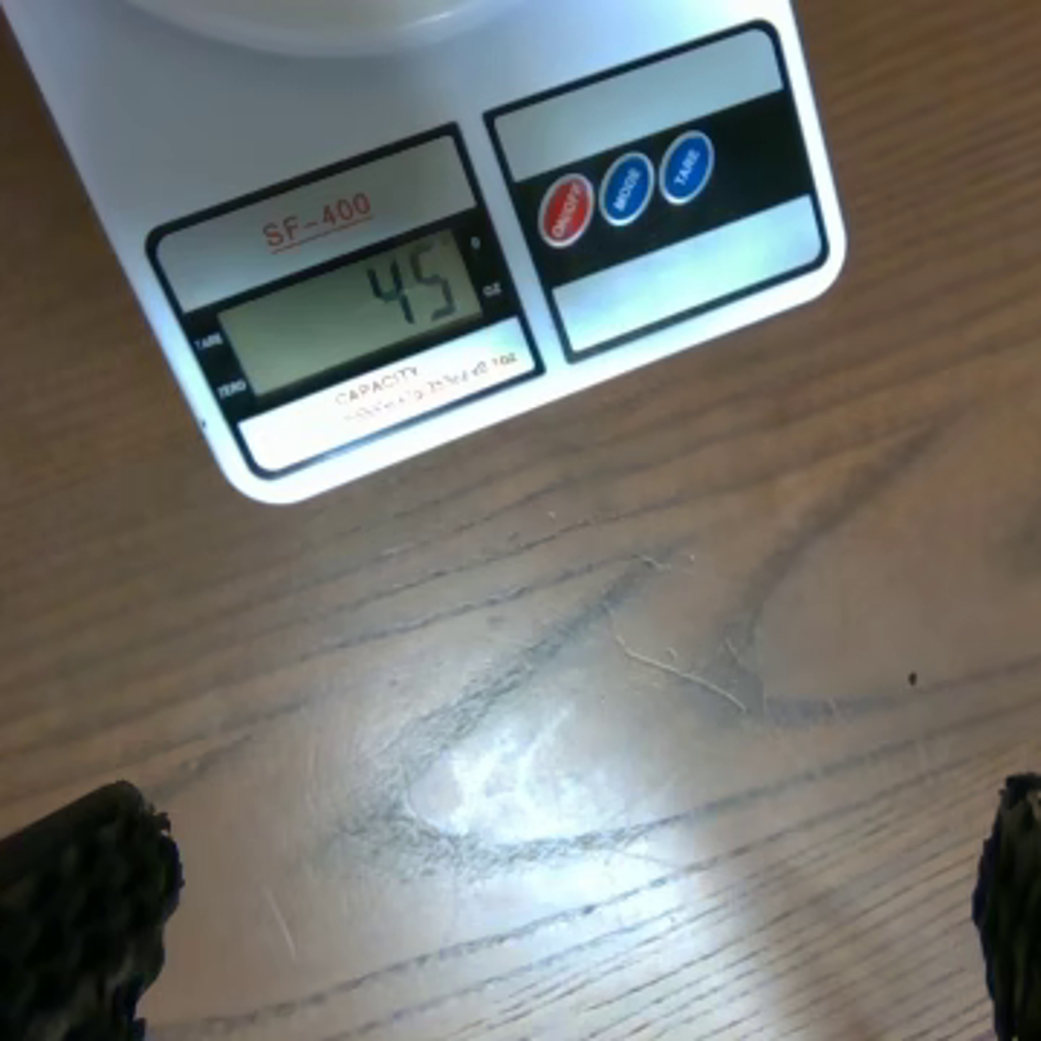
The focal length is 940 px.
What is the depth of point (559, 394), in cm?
21.3
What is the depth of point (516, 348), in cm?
20.7
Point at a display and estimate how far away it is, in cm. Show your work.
Position in the image: (394, 299)
Endpoints: (237, 354), (466, 272)
Apparent size = √((466 - 237)² + (354 - 272)²) = 243 px
True size ≈ 5.0 cm
Distance = focal length × true size / apparent size = 940 × 5.0 / 243 = 19.3 cm
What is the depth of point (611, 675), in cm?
24.0
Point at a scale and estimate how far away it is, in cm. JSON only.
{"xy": [435, 226], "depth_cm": 19.6}
